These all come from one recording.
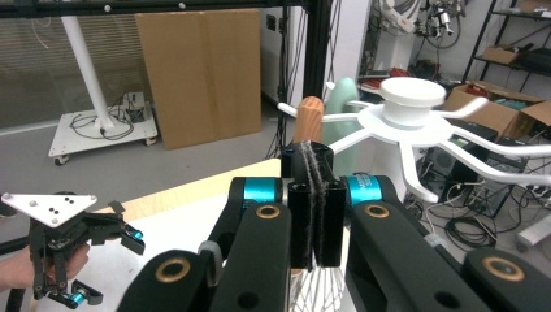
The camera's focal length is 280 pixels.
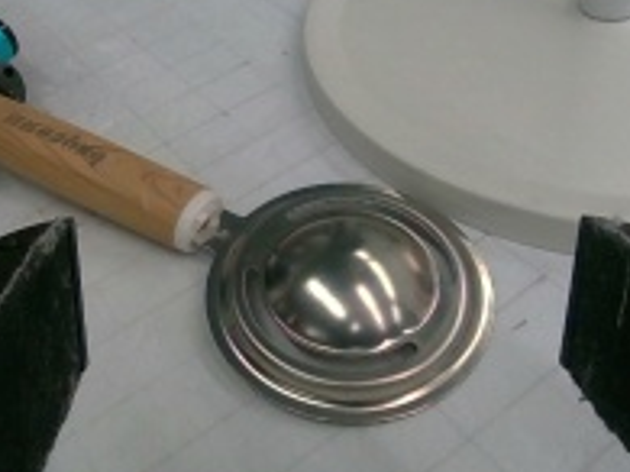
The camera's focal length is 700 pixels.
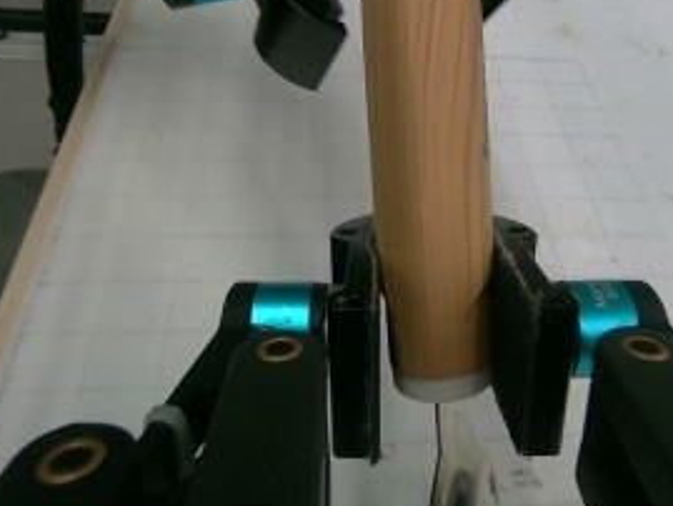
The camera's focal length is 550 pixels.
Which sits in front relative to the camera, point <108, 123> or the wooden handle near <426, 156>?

the wooden handle near <426, 156>

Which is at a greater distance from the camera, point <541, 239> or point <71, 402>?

point <541, 239>

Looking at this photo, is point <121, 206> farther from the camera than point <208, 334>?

yes

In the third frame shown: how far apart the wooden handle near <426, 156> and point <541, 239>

0.15 m

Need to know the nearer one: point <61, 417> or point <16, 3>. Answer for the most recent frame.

point <61, 417>

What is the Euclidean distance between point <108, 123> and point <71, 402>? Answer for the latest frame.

0.13 m

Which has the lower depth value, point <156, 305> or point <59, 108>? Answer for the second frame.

point <156, 305>

